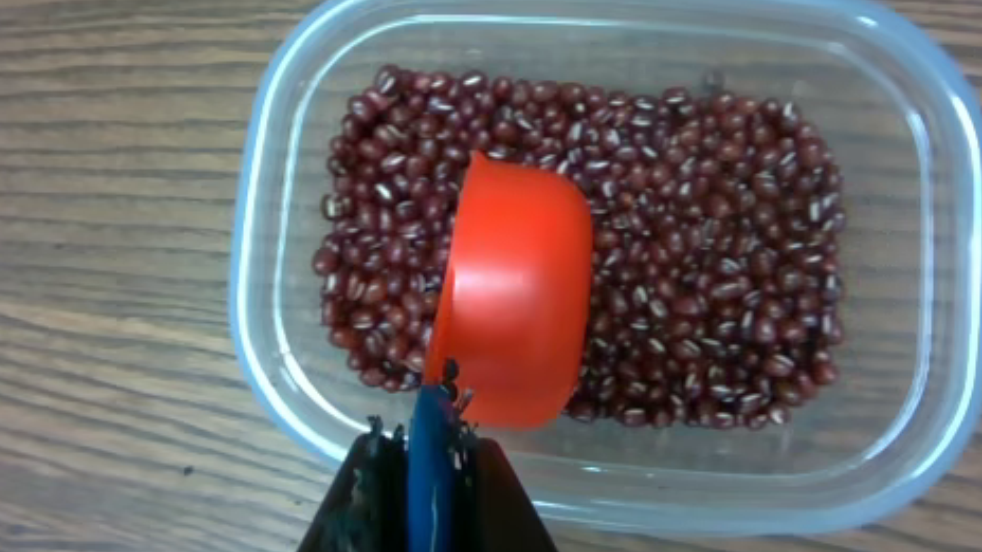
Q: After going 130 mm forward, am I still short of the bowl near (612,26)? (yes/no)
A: No.
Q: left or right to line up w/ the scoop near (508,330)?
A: right
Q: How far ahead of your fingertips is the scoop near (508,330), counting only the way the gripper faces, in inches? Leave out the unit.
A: 1.8
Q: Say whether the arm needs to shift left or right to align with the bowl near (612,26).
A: right
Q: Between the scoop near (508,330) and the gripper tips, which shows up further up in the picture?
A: The scoop near (508,330).
